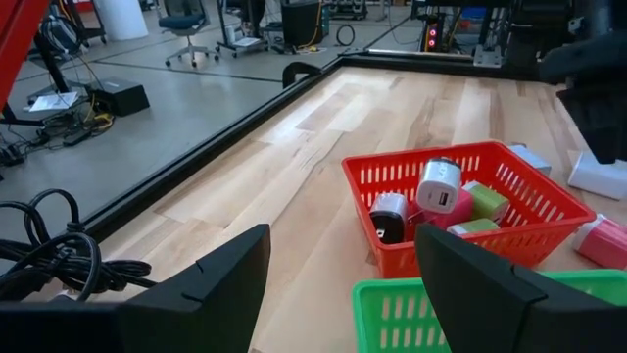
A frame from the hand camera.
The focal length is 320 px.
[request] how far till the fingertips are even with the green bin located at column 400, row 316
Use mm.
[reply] 48 millimetres
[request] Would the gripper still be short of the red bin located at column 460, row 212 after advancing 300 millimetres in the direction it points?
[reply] Nope
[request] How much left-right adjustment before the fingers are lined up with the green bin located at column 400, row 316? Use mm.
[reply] Right 38 millimetres
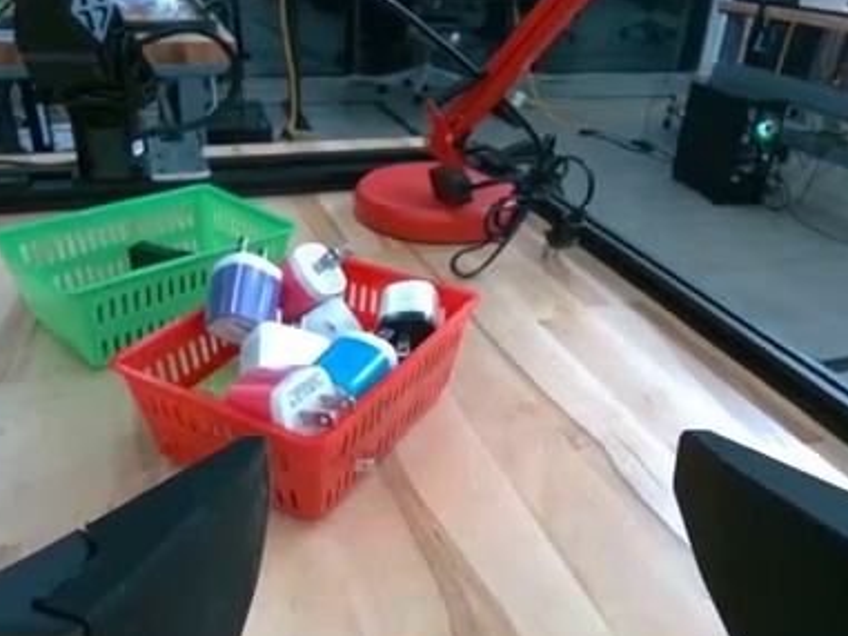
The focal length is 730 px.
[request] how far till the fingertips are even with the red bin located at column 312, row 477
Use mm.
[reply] 156 millimetres
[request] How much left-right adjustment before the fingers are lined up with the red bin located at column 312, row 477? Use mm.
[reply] Left 56 millimetres
